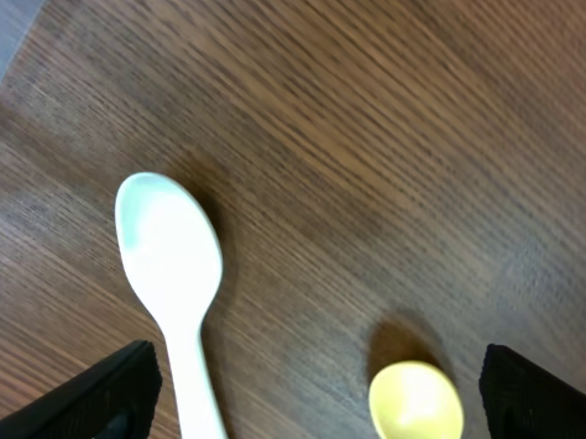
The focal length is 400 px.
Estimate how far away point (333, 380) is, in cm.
15.7
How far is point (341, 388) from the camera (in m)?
0.159
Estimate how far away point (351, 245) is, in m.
0.139
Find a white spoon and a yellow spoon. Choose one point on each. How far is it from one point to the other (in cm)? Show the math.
White spoon: pixel (169, 249), depth ≈ 12.9 cm
Yellow spoon: pixel (414, 400), depth ≈ 15.5 cm
Difference across the image ≈ 10.4 cm
Depth difference = 15.5 - 12.9 = 2.6 cm
Distance = sqrt(difference across the image^2 + depth difference^2) = sqrt(10.4^2 + 2.6^2) = 10.7 cm
